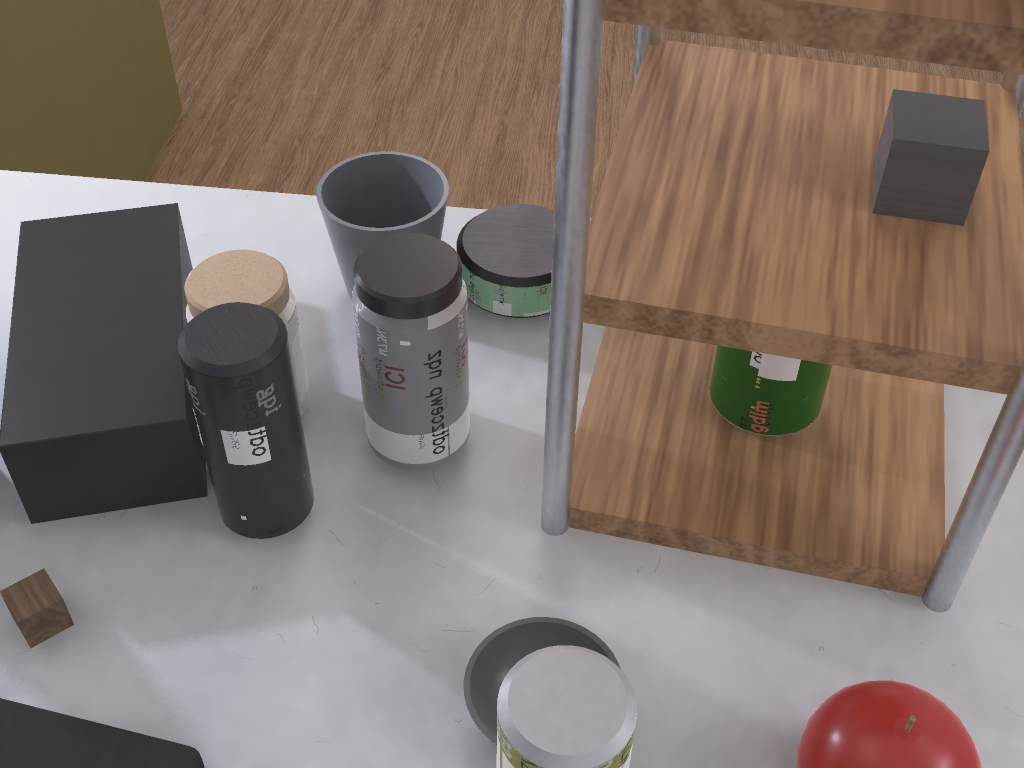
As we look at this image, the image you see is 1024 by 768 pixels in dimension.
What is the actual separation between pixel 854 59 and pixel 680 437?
77.69 inches

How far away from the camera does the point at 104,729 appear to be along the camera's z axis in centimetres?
58.5

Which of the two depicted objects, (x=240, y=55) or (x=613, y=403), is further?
(x=240, y=55)

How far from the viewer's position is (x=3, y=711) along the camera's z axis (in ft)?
1.94

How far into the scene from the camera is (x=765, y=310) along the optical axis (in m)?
0.56

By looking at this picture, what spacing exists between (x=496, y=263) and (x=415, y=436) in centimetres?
15.6

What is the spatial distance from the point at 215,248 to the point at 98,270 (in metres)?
0.13

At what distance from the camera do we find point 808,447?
708 millimetres

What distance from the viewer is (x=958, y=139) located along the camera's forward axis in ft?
1.90

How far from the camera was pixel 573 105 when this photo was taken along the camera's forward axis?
486 millimetres

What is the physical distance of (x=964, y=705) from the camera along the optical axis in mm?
612

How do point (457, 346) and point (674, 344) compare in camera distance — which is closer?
point (457, 346)

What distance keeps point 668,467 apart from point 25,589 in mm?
348

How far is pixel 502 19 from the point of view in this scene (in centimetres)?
256.5

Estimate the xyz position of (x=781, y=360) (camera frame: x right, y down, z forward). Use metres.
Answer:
(0.146, -0.013, 0.665)

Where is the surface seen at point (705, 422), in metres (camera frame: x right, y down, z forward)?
(0.113, 0.023, 0.721)

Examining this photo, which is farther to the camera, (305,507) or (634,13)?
(305,507)

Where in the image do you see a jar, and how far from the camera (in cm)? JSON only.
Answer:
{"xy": [412, 349], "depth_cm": 64.0}

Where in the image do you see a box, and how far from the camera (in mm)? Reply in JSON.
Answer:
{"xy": [100, 366], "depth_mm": 681}
